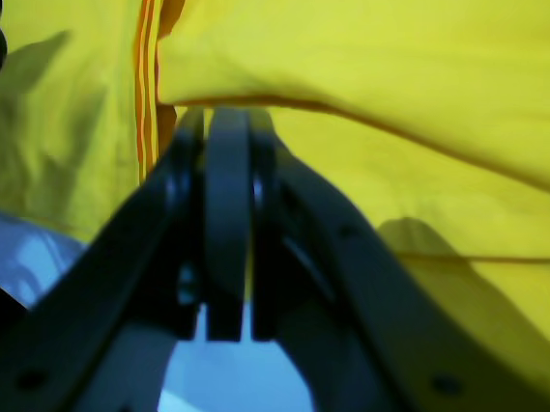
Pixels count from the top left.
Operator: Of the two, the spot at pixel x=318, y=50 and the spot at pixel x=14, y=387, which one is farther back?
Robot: My answer is the spot at pixel x=318, y=50.
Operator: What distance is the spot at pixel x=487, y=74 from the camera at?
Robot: Roughly 18.4 centimeters from the viewpoint.
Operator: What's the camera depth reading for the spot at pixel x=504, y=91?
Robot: That's 18.1 centimeters.
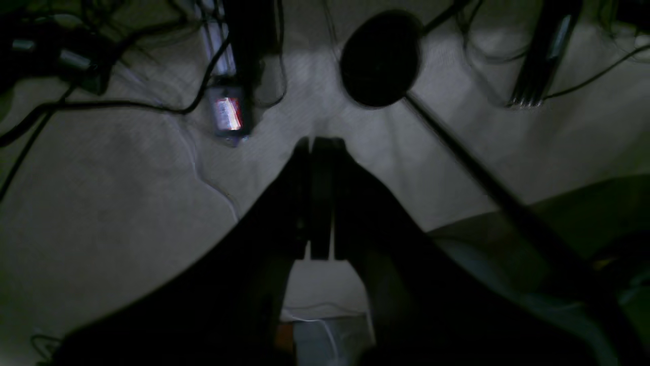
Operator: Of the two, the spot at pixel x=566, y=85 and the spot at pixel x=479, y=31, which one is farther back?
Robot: My answer is the spot at pixel x=566, y=85.
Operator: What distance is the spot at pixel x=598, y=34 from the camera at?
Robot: Roughly 30.5 centimeters from the viewpoint.
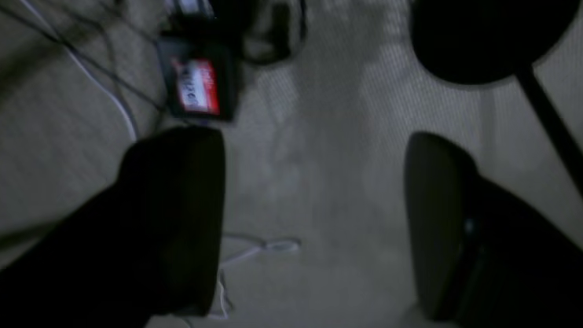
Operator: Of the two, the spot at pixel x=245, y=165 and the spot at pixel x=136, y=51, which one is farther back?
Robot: My answer is the spot at pixel x=245, y=165.
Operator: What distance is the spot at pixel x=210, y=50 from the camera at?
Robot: Roughly 60.8 centimeters from the viewpoint.
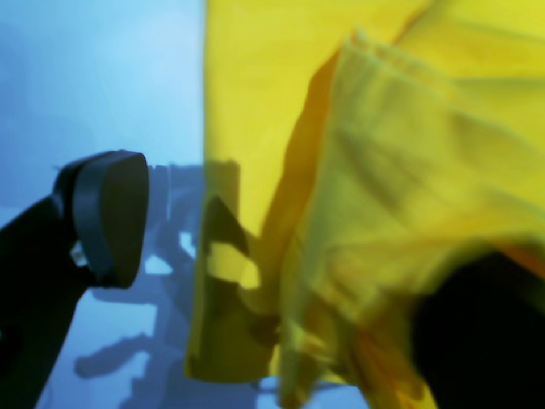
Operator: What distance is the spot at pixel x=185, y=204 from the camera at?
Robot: Roughly 18.7 centimeters from the viewpoint.
